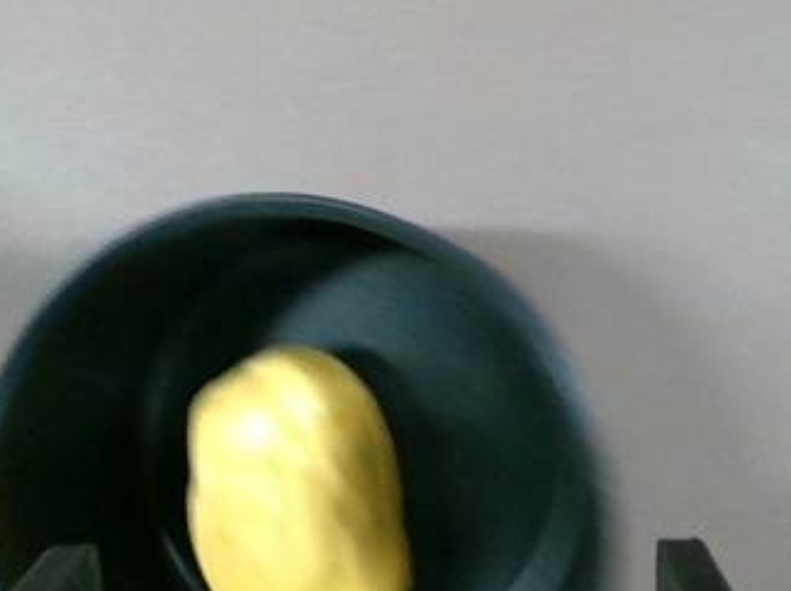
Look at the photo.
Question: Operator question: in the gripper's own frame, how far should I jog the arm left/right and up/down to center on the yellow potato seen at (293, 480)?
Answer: left by 3.1 centimeters; down by 2.8 centimeters

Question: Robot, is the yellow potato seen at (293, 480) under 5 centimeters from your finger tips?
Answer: no

